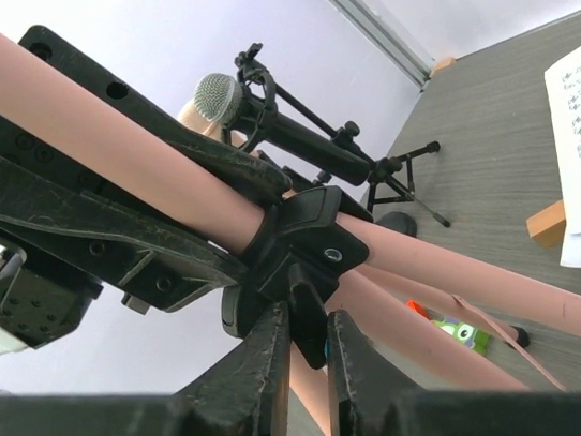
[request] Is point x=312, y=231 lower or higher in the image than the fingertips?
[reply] higher
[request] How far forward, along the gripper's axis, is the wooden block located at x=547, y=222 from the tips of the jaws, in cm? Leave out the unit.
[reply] 22.1
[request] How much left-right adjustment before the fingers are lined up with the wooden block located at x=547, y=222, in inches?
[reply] 8.5 to the right
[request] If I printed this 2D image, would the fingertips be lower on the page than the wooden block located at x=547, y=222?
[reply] yes
